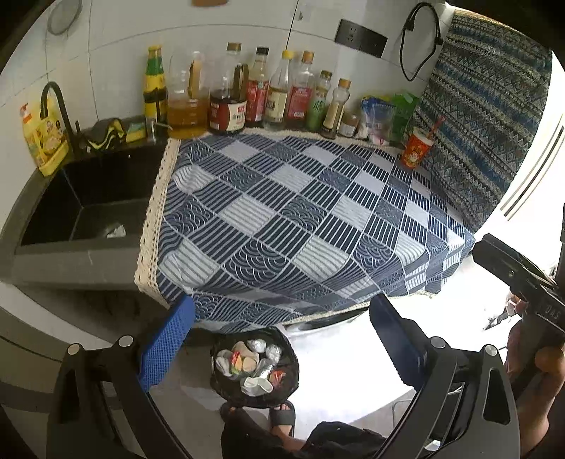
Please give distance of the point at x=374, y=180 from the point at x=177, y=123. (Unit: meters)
Approximately 0.543 m.
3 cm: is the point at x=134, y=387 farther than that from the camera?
yes
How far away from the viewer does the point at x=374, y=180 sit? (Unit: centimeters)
Maybe 53.5 cm.
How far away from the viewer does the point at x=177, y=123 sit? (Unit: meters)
Close to 0.460 m.
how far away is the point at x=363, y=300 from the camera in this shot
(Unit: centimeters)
The camera is 57.1 cm from the point at x=363, y=300.
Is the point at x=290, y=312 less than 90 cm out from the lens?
yes
